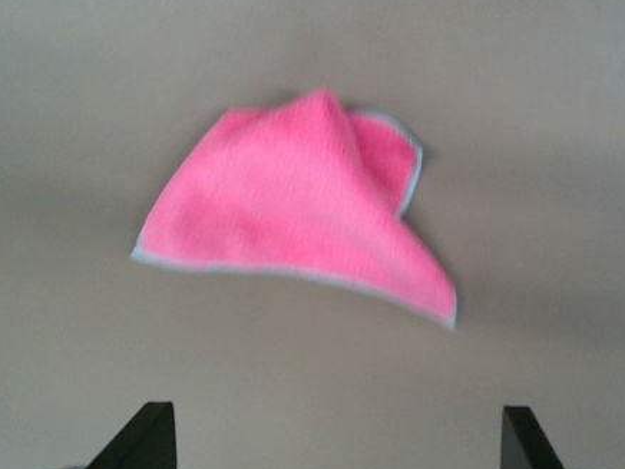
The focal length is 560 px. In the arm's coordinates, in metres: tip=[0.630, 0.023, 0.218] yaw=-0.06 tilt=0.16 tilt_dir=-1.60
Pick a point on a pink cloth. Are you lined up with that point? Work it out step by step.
Pink cloth: pixel (298, 190)
Where the gripper would land: (358, 226)
Gap right in the picture ≈ -0.037 m
Gap up in the picture ≈ 0.025 m
Picture right, in the arm's axes = (cos(yaw), sin(yaw)) = (cos(-0.06), sin(-0.06)) = (0.998, -0.060)
Picture up, in the arm's axes = (-sin(yaw), cos(yaw)) = (0.060, 0.998)
Move = gap right × picture right + gap up × picture up = -0.037 × (0.998, -0.060) + 0.025 × (0.060, 0.998) = (-0.035, 0.027) m
Target = tip + move = (0.630, 0.023) + (-0.035, 0.027) = (0.595, 0.050) m
Length of the move = √((-0.035)² + 0.027²) = 0.044 m
Lined up (within 0.02 m)? 0.044 ≥ 0.02, so no
